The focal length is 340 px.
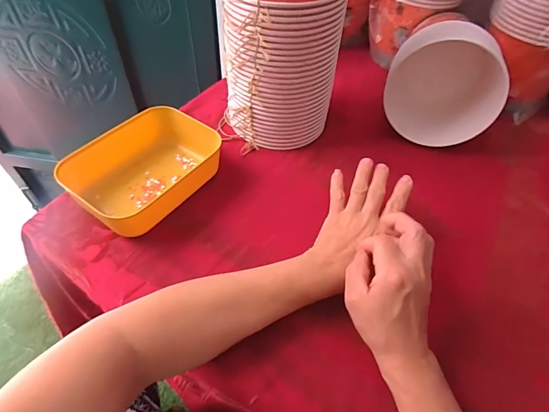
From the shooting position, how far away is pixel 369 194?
409 mm

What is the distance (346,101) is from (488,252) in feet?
1.157

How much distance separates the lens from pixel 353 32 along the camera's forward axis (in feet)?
2.360

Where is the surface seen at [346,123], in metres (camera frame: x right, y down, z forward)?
(0.126, -0.146, 0.605)

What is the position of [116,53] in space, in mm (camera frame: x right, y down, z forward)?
(-333, -321, 724)

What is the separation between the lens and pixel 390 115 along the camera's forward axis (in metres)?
0.549

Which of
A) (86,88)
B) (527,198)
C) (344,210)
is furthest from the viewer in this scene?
(86,88)

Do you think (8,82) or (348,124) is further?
(8,82)

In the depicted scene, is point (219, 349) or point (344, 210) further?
point (344, 210)

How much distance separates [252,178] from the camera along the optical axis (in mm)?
512

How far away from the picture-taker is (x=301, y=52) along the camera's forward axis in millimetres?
446

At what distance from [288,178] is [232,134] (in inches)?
5.09

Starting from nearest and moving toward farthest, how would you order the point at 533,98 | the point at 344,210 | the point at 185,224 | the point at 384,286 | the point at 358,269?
the point at 384,286, the point at 358,269, the point at 344,210, the point at 185,224, the point at 533,98

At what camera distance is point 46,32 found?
0.710 meters

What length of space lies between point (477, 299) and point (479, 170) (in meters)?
0.228

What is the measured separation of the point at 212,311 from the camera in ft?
1.069

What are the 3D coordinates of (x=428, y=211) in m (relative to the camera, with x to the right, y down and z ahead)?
(0.221, 0.008, 0.493)

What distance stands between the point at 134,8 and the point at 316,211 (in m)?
0.545

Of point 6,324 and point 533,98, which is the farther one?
point 6,324

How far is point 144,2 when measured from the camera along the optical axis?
0.653 m

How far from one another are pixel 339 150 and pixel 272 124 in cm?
11.9

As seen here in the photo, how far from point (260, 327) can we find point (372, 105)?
1.537 ft

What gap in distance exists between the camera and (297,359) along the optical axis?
1.144ft
